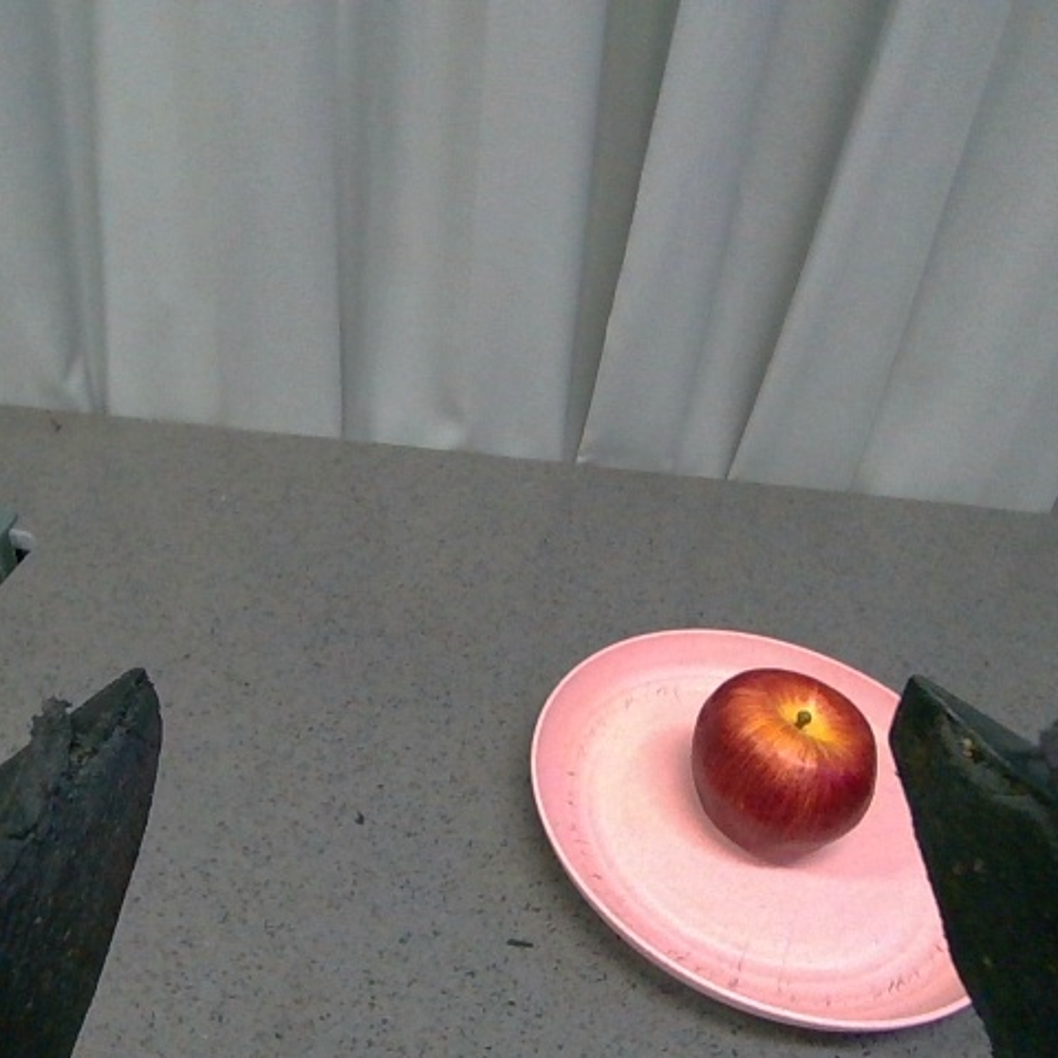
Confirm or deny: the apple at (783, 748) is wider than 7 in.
No.
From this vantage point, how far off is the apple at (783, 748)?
15.0 in.
